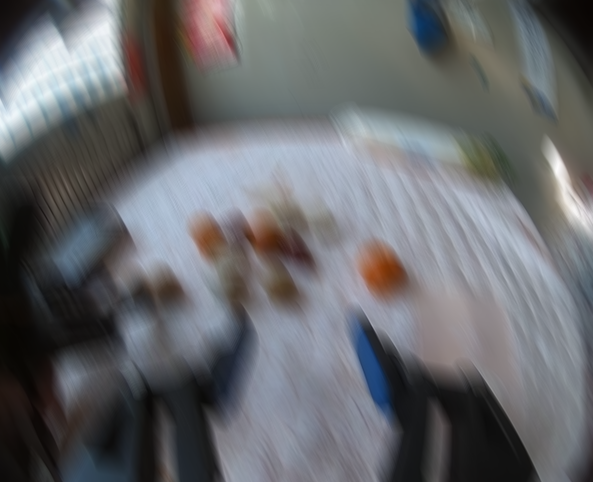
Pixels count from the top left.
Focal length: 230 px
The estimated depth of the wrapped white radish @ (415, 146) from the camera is 30.4 cm.
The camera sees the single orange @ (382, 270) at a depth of 16.0 cm.
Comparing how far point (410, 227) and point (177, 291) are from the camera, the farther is point (410, 227).
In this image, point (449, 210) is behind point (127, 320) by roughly 7.4 cm.
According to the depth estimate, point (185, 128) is 67.7 cm from the camera.
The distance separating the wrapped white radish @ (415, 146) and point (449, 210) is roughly 13.8 cm.
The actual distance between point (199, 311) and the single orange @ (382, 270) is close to 14.9 cm.
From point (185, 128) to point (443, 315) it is 93.2 cm.
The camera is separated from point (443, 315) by 15.3 cm.
